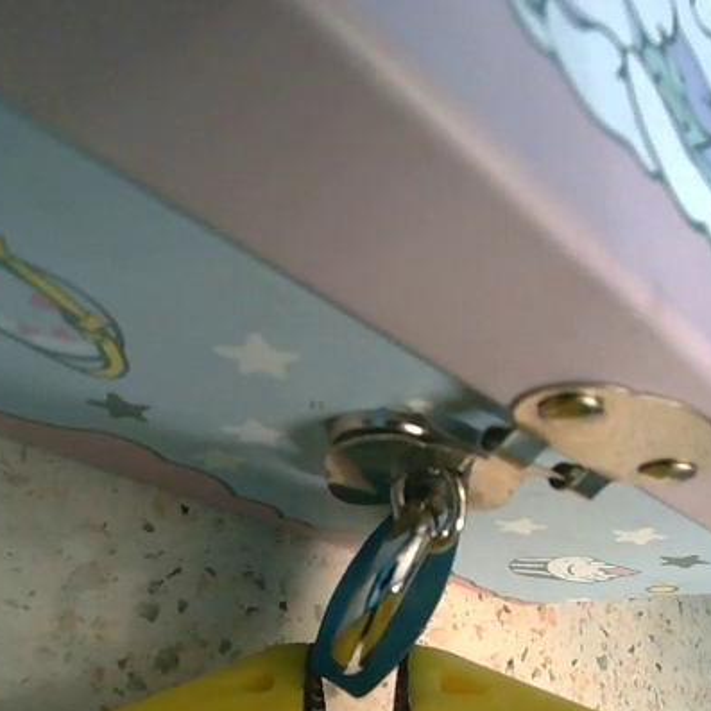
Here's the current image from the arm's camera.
Camera's view: is rightward or leftward the way to push the padlock located at (387, 457) so it ends up touching the brass hasp located at (618, 430)? rightward
After rotating the image 360 degrees, is the brass hasp located at (618, 430) on the right or left of the key located at (387, 606)? right
Ranked by vertical place in the image, with rank 1 nearest the top edge, which of the padlock located at (387, 457) or the key located at (387, 606) has the higher-numbered rank? the key
